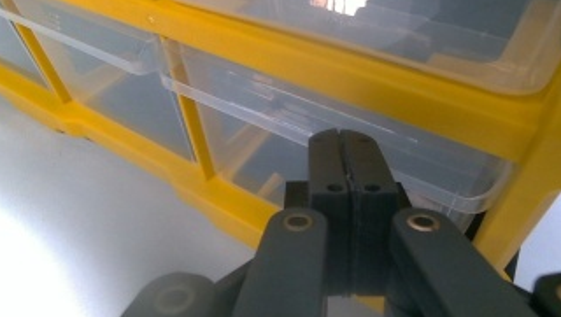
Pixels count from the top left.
What's the length of the vector from the point at (523, 118) to the point at (251, 28)? Measure in m. -> 0.074 m
So how far away from us is the point at (244, 218) in this picture? Measure in m. -> 0.178 m
The point at (0, 135) — depth? Measure in m. -> 0.265 m
